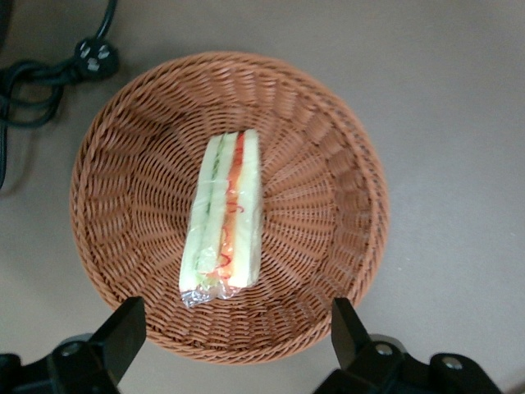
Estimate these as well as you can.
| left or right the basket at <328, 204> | right |
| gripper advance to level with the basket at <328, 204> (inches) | 6.5 |
